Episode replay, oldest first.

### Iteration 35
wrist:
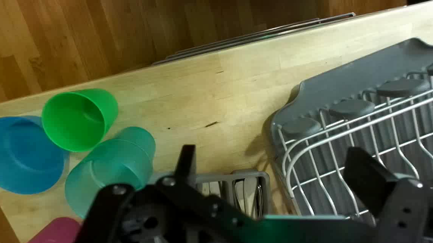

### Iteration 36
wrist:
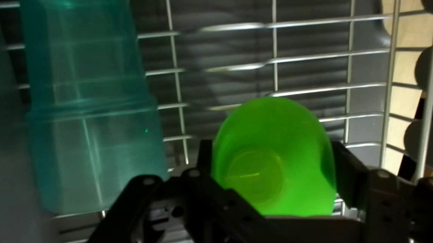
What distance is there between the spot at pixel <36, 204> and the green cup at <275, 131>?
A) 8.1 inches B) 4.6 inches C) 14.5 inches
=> A
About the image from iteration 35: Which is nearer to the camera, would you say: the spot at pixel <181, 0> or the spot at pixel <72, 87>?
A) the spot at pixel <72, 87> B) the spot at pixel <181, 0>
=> A
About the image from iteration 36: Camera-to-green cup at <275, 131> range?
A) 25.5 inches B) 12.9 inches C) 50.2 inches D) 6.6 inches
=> D
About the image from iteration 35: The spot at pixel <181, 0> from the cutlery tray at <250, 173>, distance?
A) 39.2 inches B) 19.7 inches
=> A
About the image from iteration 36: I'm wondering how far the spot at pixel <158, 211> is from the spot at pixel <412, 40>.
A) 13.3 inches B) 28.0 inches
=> A
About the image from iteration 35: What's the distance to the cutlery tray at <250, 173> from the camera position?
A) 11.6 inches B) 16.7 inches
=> B
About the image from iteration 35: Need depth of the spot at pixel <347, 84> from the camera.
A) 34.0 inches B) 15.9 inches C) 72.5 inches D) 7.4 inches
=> B
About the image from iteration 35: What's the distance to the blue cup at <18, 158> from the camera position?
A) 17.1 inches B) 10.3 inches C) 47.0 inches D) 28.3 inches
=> A
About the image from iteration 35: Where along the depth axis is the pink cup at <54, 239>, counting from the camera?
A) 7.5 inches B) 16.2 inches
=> B
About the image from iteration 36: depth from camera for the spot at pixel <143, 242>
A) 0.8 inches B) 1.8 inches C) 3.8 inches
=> C
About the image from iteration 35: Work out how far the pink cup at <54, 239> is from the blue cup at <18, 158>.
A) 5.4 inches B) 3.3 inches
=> A
